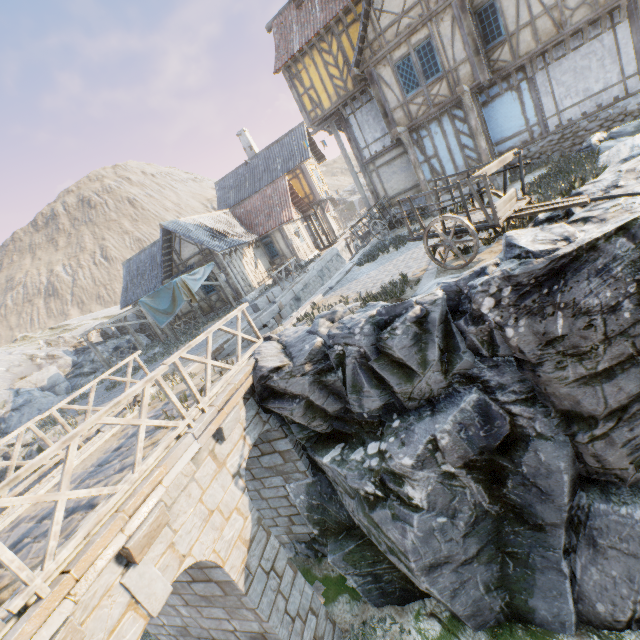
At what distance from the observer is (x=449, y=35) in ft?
39.5

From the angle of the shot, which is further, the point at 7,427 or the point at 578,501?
the point at 7,427

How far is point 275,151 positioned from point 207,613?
96.1 feet

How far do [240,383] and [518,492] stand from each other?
5.68 metres

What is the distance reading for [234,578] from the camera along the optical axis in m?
5.48

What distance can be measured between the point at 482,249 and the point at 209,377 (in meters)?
6.56

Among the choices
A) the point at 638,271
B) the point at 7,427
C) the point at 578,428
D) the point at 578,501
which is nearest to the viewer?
the point at 638,271

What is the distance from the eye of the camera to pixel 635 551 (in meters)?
5.27

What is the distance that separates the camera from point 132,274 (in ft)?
77.5

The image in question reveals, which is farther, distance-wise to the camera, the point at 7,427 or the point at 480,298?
the point at 7,427

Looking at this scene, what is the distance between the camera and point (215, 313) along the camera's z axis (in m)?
20.7

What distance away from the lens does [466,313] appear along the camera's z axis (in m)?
5.60

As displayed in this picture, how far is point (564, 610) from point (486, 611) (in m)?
1.38

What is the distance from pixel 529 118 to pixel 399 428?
14590 mm

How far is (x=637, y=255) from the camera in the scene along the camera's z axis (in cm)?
448

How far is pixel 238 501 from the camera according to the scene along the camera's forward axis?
609cm

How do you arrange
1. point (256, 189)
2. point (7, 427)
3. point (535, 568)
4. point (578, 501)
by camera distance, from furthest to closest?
point (256, 189), point (7, 427), point (535, 568), point (578, 501)

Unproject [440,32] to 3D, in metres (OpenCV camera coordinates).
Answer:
(4.57, -10.91, 12.14)

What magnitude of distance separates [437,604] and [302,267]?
19.1 meters

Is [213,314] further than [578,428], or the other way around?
[213,314]

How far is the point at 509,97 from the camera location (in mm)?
13383

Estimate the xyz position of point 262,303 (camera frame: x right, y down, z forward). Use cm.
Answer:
(-249, -72, 1388)

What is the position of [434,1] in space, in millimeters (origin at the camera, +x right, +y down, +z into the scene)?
(4232, -11773, 11828)
